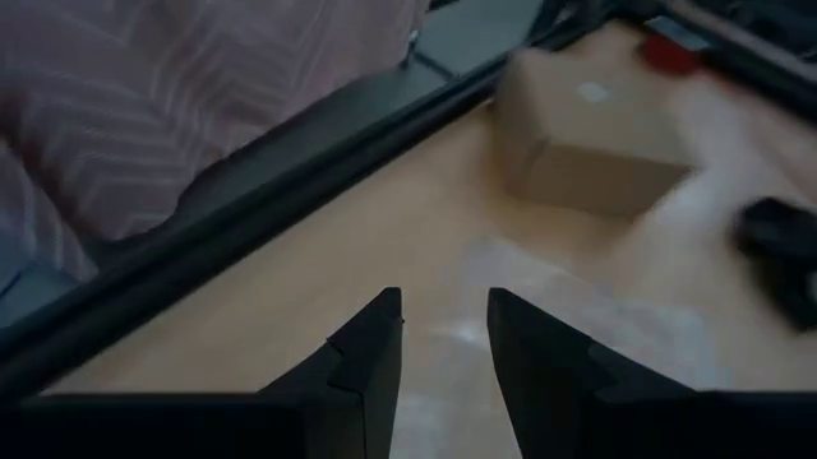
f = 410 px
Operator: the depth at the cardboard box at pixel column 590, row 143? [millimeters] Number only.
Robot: 240
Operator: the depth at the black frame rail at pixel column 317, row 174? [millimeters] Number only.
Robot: 227
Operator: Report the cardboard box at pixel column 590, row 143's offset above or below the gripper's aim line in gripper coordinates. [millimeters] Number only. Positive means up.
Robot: 23
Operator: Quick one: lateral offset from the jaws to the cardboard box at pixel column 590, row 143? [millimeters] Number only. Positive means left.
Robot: -94
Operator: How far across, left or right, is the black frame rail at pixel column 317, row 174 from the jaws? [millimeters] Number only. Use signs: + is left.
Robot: 62
